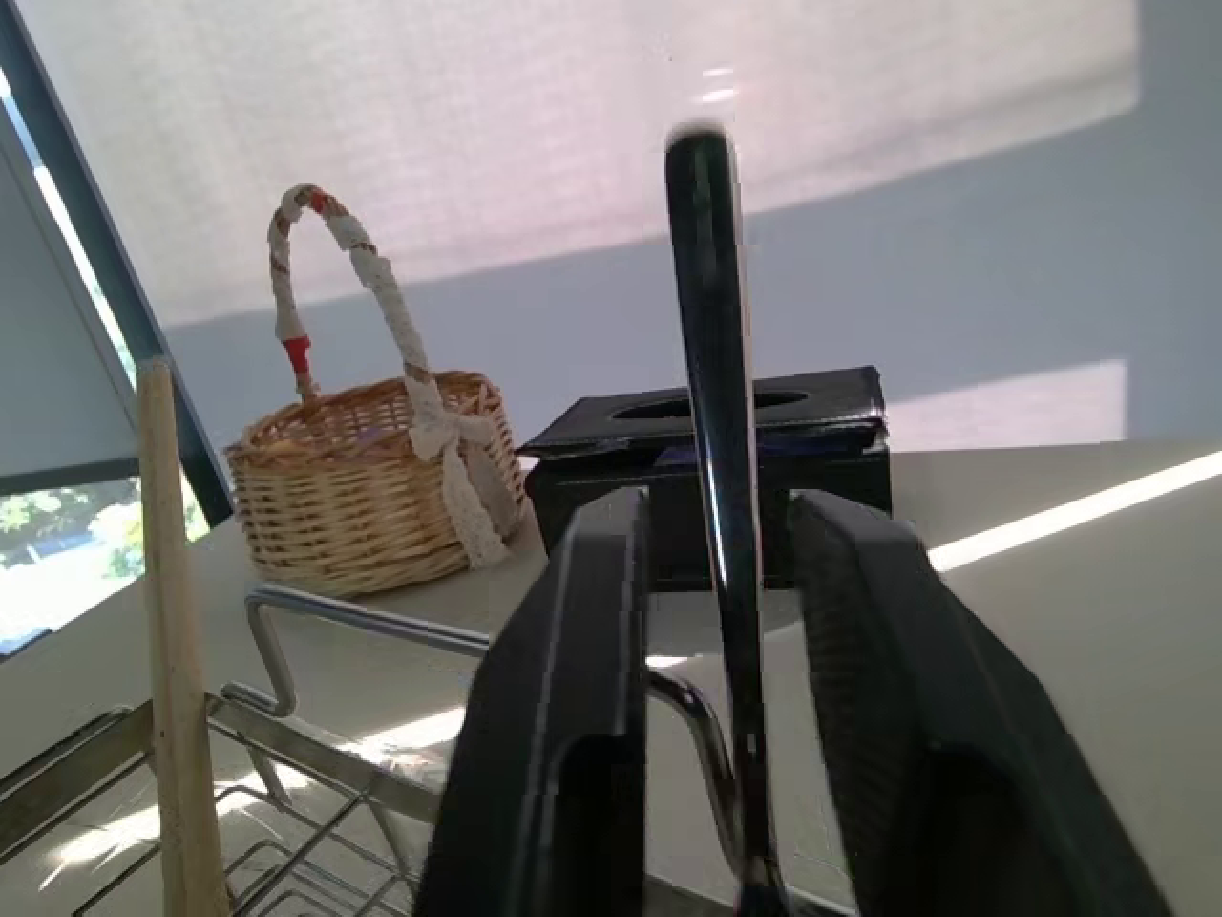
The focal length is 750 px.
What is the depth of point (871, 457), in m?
0.403
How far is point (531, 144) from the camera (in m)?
0.780
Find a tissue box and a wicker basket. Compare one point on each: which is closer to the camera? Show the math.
Tissue box: at (821, 425), depth ≈ 39.9 cm
Wicker basket: at (384, 486), depth ≈ 48.6 cm
Depths: 39.9 < 48.6
Closer to the camera: tissue box
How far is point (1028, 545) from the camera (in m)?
0.410
